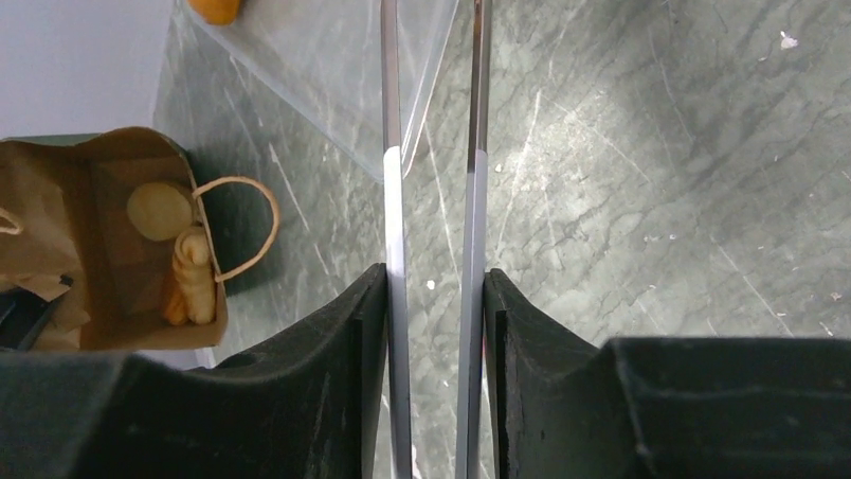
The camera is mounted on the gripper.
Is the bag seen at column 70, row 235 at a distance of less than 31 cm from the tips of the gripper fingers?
no
